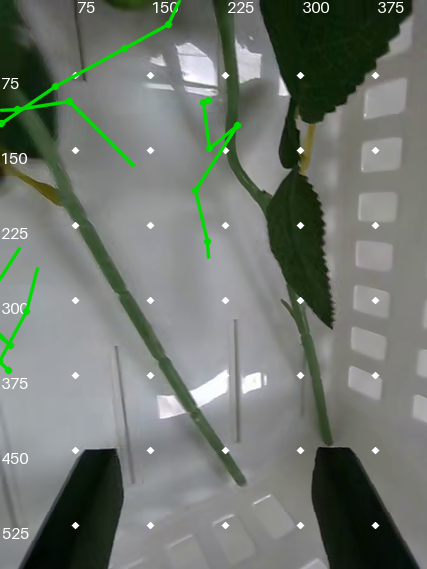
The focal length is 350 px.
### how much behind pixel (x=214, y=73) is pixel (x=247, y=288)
27 millimeters

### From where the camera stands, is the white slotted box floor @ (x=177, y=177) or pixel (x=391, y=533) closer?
Pixel (x=391, y=533)

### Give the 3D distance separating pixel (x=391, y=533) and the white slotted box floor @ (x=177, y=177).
138 millimeters

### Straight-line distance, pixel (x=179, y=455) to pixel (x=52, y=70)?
178 millimeters

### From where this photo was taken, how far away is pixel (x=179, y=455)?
180 millimeters

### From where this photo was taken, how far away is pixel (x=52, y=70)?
122 millimeters

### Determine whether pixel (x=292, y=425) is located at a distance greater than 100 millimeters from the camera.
Yes

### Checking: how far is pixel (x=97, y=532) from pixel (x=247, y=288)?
115 millimeters

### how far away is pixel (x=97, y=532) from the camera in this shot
93 millimeters

